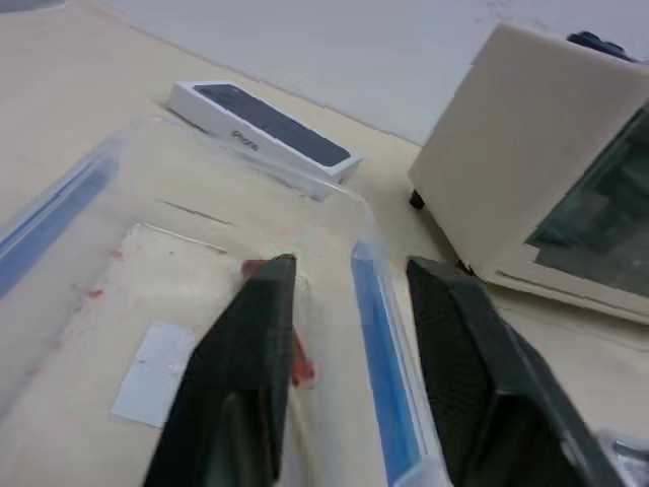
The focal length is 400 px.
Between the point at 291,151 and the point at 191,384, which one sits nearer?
the point at 191,384

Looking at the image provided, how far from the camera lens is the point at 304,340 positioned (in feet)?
0.695

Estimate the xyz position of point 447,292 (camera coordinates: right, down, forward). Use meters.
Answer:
(0.023, 0.009, 0.074)

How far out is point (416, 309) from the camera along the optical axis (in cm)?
9.3

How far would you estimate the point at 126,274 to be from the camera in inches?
7.98

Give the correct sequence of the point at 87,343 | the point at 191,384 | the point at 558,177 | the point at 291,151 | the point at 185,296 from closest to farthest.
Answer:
the point at 191,384, the point at 87,343, the point at 185,296, the point at 558,177, the point at 291,151

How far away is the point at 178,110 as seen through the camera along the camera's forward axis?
369mm

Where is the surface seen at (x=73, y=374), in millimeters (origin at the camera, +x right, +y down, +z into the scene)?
(-98, 50, 157)

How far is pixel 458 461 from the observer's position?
2.69 inches

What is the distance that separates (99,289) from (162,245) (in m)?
0.047

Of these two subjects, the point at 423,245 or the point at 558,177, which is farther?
the point at 423,245

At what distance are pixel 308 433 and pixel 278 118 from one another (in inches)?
12.63

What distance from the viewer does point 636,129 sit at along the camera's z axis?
238 mm

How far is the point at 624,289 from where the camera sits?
0.327 m

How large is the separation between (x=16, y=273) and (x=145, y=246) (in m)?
0.095

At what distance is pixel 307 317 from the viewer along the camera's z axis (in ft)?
0.738

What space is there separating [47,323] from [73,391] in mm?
29

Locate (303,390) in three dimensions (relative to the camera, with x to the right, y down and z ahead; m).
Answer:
(-0.009, 0.067, 0.188)

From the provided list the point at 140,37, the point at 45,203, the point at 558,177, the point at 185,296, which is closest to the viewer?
the point at 45,203

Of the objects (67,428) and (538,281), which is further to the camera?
(538,281)

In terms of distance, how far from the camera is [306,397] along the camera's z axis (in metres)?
0.185

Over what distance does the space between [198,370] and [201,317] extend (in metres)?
0.144

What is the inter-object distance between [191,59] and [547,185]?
445mm
